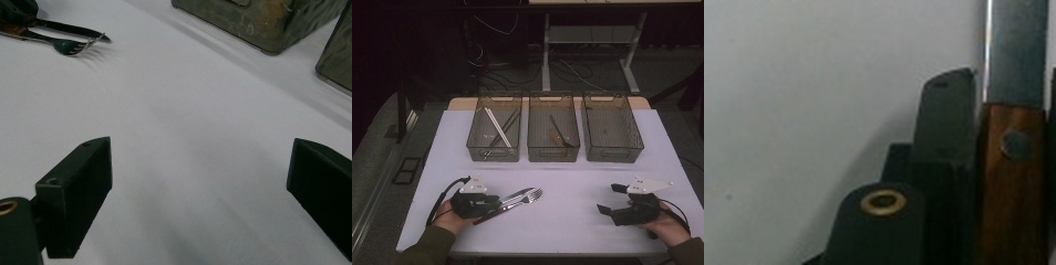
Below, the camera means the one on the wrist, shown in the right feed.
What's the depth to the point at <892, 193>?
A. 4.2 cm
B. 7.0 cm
B.

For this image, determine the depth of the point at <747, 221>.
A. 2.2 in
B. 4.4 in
B.

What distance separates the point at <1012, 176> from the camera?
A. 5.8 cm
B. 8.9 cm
B.

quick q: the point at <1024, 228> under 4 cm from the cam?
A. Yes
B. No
B.

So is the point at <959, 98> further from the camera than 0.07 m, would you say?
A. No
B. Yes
B.

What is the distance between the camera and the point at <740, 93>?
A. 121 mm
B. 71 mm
A.

